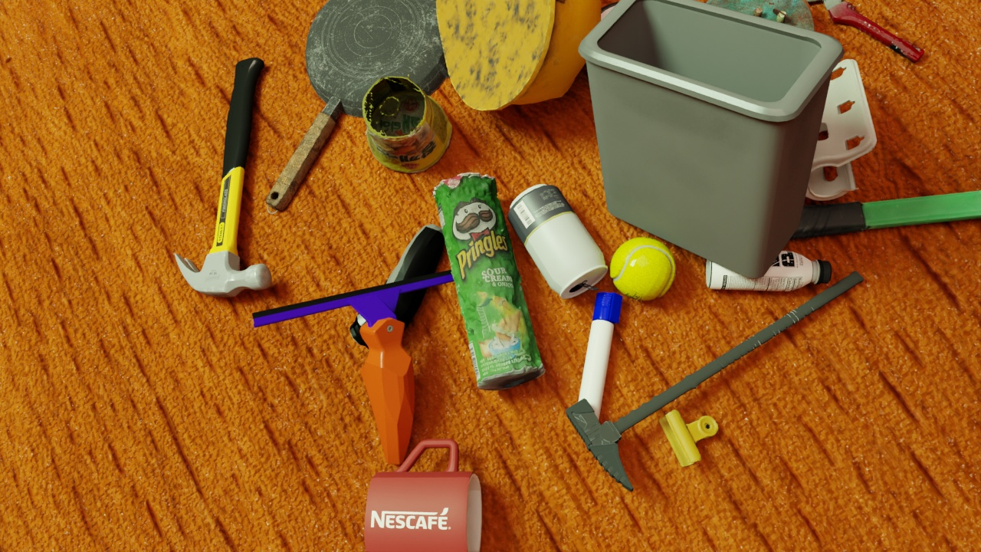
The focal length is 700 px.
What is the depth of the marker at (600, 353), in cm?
72.0
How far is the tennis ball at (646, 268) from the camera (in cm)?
71.9
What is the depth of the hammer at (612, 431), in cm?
68.4
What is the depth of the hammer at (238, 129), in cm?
85.9
